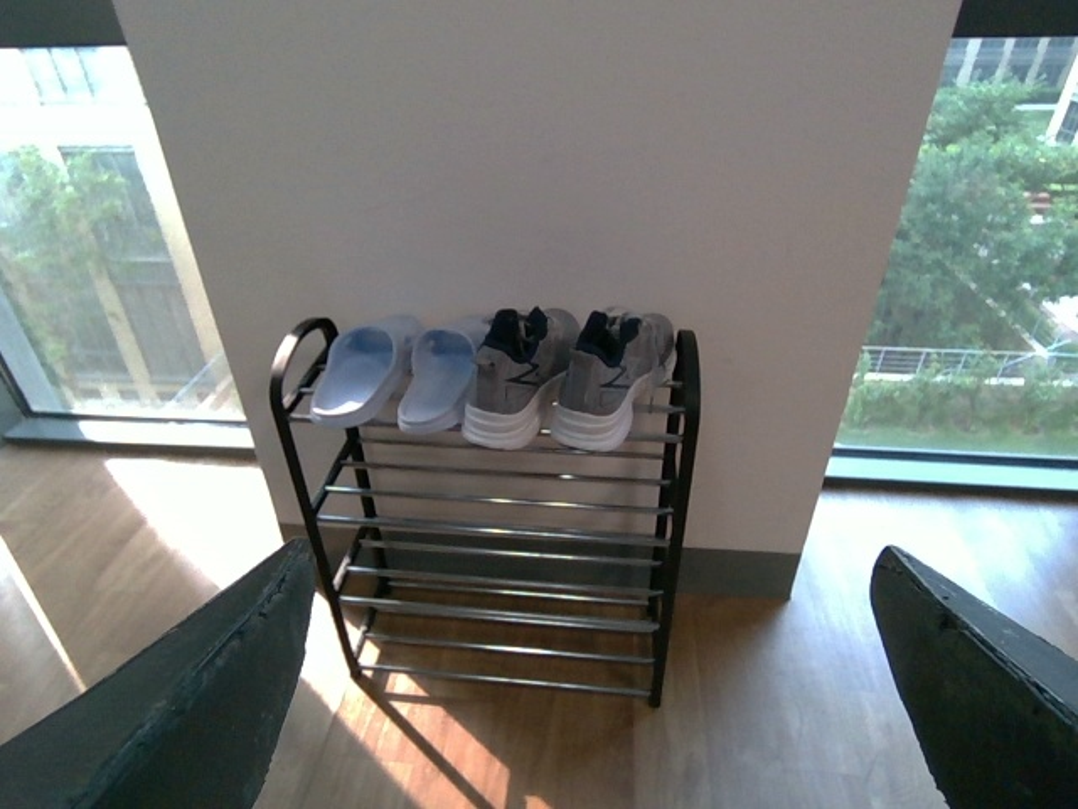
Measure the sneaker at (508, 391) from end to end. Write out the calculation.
Real size: about 16.0 cm
Edge pixels: (486, 446), (542, 310)
Size in the image = sqrt((542 - 486)^2 + (446 - 310)^2) = 147 px
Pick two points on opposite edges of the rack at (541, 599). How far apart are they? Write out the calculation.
Real size: about 49.0 cm
Edge pixels: (300, 506), (684, 518)
Size in the image = sqrt((684 - 300)^2 + (518 - 506)^2) = 384 px
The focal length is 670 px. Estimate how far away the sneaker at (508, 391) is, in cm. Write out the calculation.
Distance = focal length * real size / size in the image = 670 * 16.0 / 147 = 72.9 cm
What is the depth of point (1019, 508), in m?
1.291
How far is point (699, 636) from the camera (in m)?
1.039
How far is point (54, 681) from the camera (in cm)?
103.8
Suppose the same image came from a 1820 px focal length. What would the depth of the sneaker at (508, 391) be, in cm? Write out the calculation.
Distance = focal length * real size / size in the image = 1820 * 16.0 / 147 = 198.1 cm
